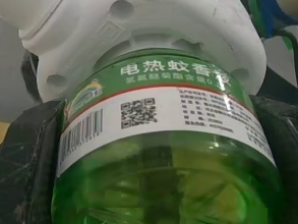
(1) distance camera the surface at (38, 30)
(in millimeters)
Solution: 94
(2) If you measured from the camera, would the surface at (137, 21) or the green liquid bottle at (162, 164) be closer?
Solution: green liquid bottle at (162, 164)
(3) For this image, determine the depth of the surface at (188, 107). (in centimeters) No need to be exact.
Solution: 7
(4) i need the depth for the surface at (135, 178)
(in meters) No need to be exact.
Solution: 0.07
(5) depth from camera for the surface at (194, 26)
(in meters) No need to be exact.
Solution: 0.09
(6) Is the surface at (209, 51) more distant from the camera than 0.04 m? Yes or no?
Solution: yes
